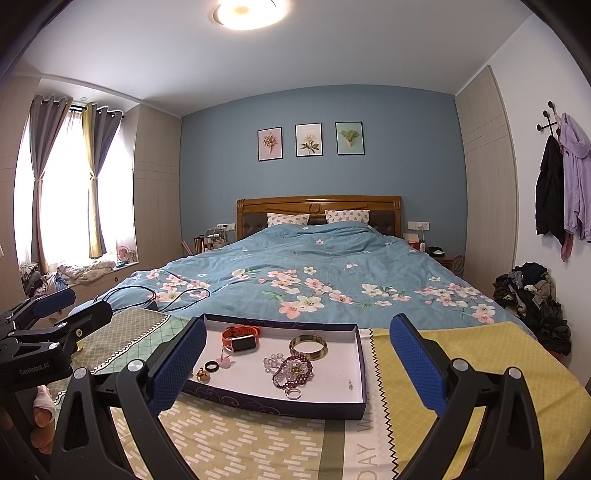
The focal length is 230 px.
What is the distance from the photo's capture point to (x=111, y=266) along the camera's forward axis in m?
1.795

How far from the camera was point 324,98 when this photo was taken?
2.167 metres

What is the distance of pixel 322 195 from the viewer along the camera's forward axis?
2.375m

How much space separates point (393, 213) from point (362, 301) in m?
1.721

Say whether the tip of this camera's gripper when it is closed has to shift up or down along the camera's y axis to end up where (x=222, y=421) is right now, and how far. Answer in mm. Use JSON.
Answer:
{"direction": "down", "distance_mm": 158}

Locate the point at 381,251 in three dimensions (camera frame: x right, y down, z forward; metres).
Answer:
(0.602, -0.030, 1.546)

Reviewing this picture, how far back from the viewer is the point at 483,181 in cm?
162.6

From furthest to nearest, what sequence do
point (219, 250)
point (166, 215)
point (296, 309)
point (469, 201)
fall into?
point (166, 215)
point (469, 201)
point (219, 250)
point (296, 309)

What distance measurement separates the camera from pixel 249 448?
169 millimetres

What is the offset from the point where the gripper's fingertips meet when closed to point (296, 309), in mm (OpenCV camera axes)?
(-2, 120, 513)

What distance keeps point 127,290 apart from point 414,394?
1.088 metres

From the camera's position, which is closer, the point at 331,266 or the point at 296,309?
the point at 296,309

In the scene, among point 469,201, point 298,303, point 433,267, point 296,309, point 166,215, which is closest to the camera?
point 296,309

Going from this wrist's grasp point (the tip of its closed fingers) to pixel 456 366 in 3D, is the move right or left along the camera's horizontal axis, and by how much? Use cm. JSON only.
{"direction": "right", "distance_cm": 5.8}

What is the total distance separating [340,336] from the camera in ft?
1.246

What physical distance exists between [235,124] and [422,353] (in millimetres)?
3027

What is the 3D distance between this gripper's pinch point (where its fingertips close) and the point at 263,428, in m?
0.178

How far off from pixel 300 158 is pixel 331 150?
35.9 centimetres

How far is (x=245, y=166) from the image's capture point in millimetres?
2525

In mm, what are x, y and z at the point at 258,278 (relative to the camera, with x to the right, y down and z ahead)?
(-149, 87, 867)

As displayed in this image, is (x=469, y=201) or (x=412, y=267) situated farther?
(x=469, y=201)

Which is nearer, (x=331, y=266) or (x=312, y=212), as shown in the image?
(x=331, y=266)

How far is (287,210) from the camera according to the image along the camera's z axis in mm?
2412

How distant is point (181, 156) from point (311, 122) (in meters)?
1.841

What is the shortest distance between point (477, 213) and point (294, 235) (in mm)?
1975

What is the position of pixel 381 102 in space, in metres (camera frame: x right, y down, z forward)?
(0.965, -1.751, 2.035)

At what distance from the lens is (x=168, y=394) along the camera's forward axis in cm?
6.5
